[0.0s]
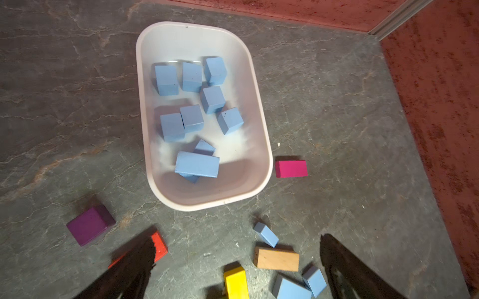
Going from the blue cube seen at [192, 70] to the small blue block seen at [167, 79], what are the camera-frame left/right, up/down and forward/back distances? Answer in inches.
1.3 left, 0.8 down, 0.6 back
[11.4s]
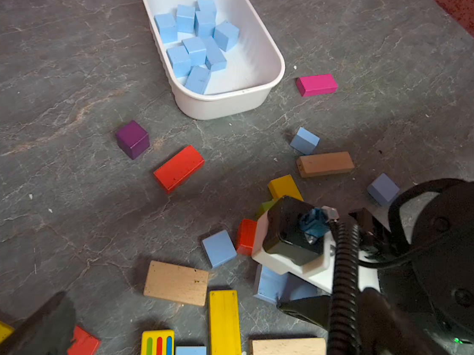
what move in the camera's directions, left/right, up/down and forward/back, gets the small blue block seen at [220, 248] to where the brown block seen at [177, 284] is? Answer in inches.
1.6 left, 0.8 down, 1.4 back
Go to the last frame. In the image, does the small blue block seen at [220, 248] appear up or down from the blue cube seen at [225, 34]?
down
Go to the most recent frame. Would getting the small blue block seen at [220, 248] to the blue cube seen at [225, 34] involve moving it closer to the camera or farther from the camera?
farther
